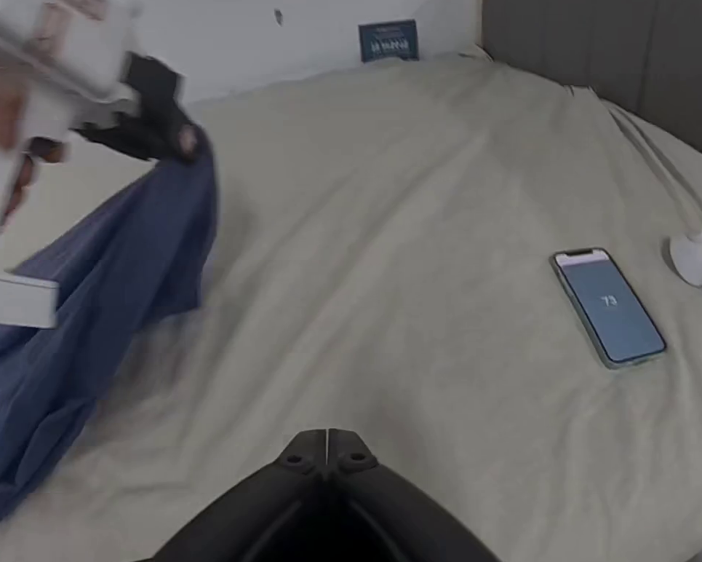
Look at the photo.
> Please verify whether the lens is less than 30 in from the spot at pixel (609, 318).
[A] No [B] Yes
[B]
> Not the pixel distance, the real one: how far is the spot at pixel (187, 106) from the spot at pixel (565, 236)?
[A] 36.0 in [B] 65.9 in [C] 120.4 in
[A]
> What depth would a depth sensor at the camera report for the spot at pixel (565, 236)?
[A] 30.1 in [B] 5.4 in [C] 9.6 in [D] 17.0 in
[D]
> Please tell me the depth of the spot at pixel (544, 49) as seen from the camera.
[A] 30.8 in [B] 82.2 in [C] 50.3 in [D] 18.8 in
[A]
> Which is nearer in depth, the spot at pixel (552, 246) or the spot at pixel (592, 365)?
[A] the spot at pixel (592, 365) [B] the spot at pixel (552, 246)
[A]
